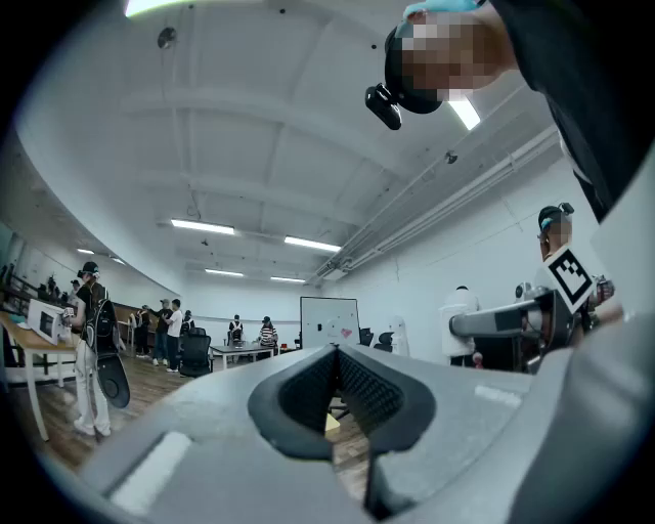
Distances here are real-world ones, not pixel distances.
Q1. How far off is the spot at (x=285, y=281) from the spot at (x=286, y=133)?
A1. Roughly 5.13 m.

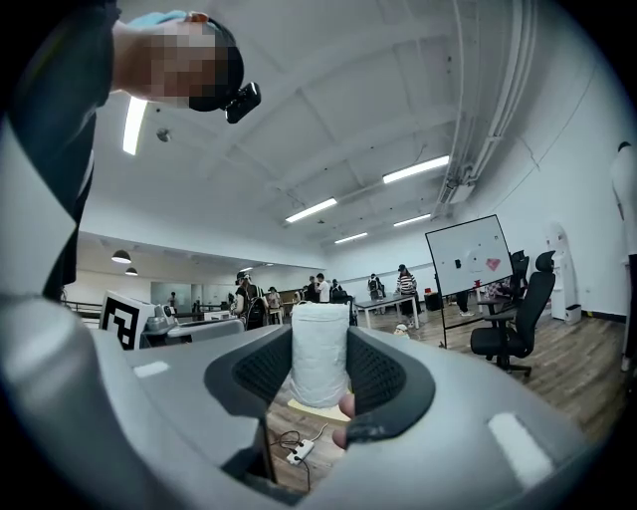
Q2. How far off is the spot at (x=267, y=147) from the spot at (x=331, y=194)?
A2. Roughly 1.95 m.

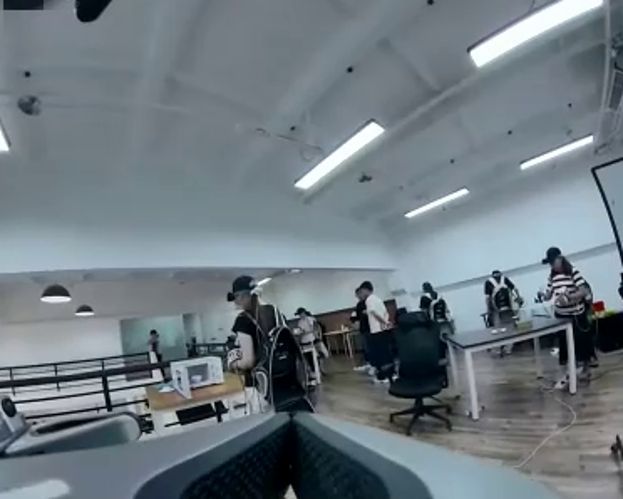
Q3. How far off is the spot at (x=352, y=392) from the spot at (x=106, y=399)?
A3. Roughly 3.25 m.

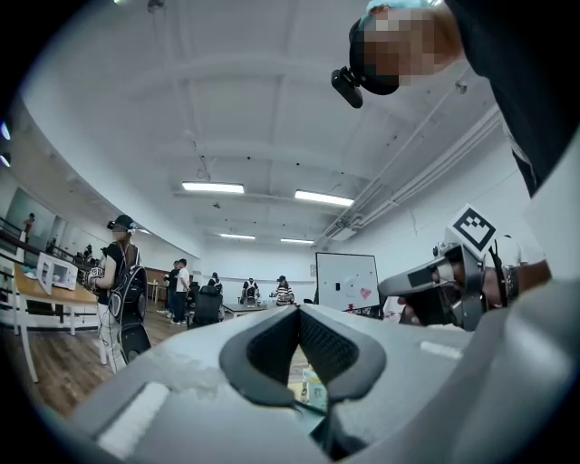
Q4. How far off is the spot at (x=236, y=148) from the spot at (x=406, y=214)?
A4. Roughly 3.73 m.

